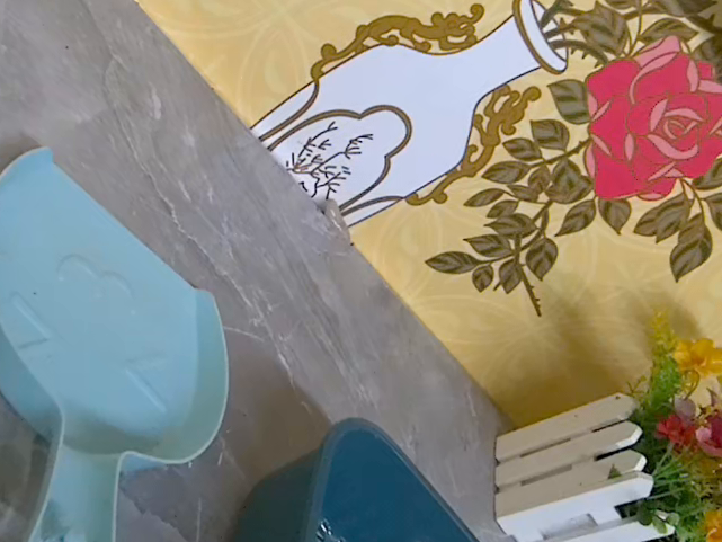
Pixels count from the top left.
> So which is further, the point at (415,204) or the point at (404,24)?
point at (415,204)
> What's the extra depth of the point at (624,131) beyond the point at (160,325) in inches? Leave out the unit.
8.8
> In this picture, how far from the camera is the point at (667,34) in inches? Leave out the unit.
21.9
